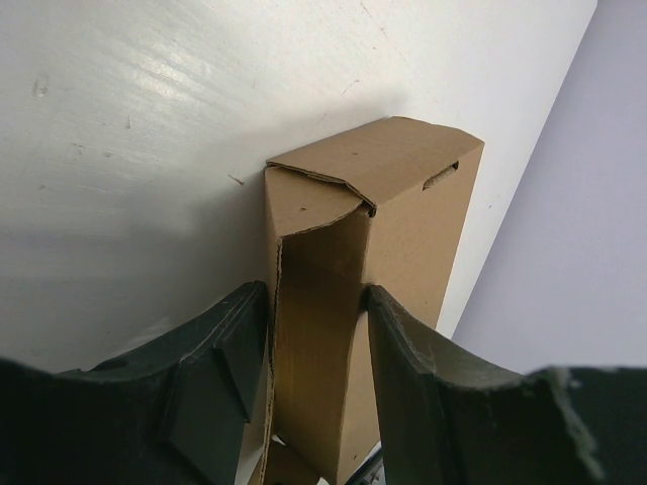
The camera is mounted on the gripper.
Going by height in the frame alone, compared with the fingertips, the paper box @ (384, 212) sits higher.
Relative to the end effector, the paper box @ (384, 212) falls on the right.
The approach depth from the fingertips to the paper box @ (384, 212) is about 0.009m.
